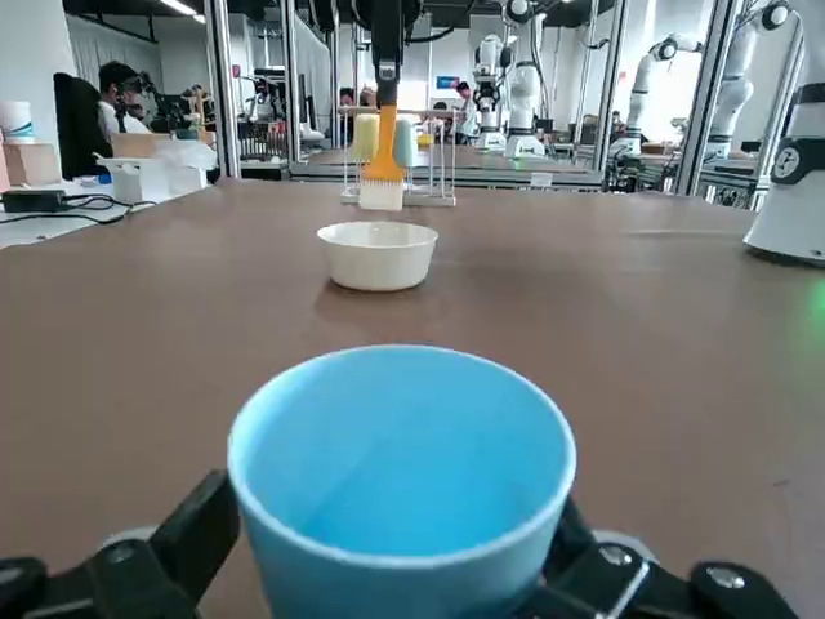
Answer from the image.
Q1. As viewed from the wrist camera, by how much is the plate near [377, 253] above or below the gripper's line?
A1. Up: 0.069 metres.

Q2. Figure out the three-component gripper-frame offset to the cup near [402, 479].
A2. Right: 0.005 metres; down: 0.000 metres; forward: 0.000 metres.

Q3. I need the approach-axis distance from the fingertips to the plate near [377, 253].
A3. 0.299 metres.

